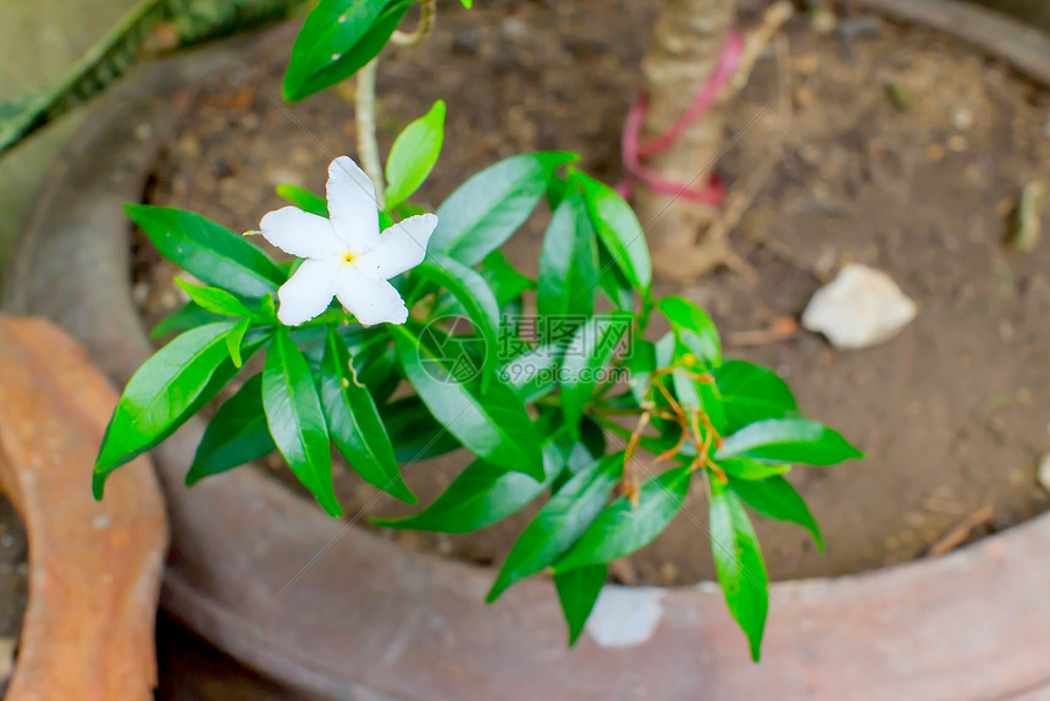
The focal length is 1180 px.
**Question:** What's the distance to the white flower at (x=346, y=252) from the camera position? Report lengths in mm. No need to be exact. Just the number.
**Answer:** 273

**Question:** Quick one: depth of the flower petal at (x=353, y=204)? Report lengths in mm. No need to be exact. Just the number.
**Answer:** 271

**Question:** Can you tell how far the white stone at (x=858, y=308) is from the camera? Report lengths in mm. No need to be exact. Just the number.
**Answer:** 510

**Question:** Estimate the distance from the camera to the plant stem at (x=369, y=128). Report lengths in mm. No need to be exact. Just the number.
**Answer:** 388

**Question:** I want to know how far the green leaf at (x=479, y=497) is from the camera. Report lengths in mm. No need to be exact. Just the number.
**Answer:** 321

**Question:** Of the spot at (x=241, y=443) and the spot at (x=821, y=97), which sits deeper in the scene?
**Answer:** spot at (x=821, y=97)

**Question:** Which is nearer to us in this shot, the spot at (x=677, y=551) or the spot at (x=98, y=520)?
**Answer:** spot at (x=98, y=520)

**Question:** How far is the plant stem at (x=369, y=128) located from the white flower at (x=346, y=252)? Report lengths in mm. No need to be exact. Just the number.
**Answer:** 126

